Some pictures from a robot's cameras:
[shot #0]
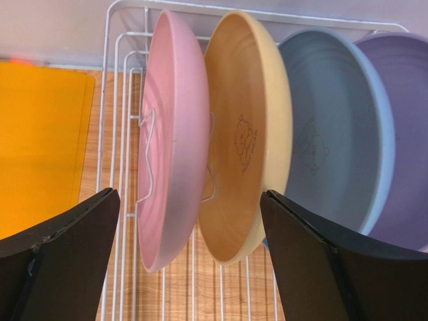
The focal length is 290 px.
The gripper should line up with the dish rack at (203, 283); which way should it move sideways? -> right
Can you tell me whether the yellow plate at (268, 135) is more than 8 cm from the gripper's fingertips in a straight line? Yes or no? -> no
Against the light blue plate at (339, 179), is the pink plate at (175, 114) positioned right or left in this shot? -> left
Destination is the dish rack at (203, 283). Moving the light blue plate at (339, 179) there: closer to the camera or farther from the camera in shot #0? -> farther
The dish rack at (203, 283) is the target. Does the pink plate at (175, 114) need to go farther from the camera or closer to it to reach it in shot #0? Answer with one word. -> farther
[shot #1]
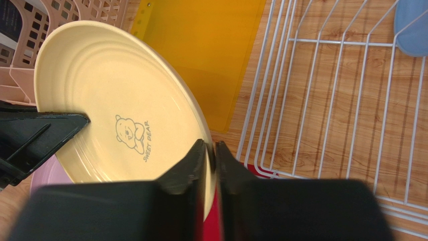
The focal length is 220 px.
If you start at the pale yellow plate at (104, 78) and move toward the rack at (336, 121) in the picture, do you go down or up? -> down
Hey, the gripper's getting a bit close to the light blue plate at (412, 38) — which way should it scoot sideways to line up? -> right
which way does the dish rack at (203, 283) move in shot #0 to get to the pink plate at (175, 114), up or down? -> up
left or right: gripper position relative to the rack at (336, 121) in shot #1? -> left
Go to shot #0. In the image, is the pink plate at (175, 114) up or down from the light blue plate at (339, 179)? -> up
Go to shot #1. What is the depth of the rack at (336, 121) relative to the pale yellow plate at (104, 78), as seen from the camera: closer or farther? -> farther
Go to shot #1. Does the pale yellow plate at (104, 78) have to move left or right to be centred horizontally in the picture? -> right
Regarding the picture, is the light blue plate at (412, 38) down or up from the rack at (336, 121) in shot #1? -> up
